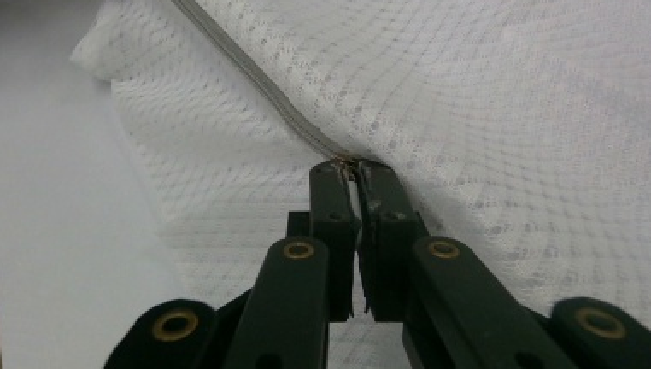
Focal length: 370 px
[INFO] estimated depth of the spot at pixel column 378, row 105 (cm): 10.7
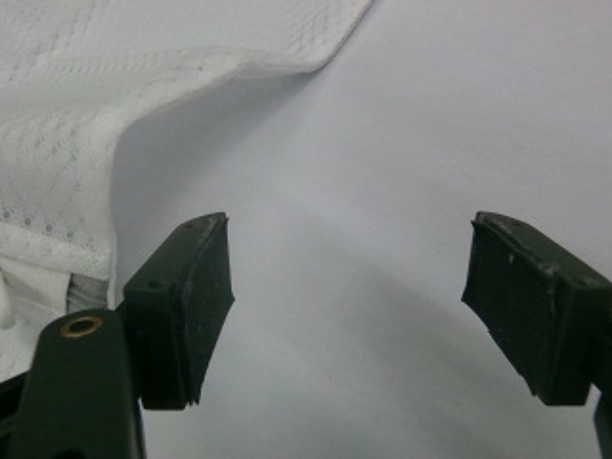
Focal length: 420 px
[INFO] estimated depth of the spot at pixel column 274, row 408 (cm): 13.1
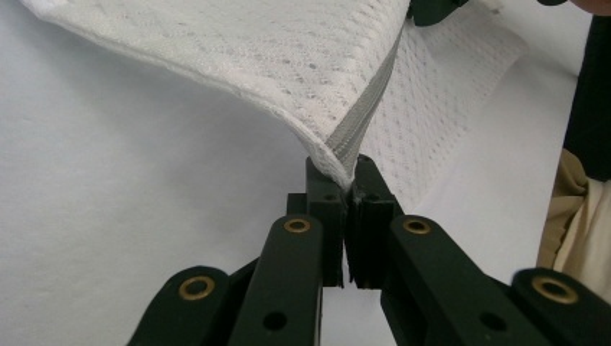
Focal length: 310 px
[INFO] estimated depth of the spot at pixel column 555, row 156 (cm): 23.5
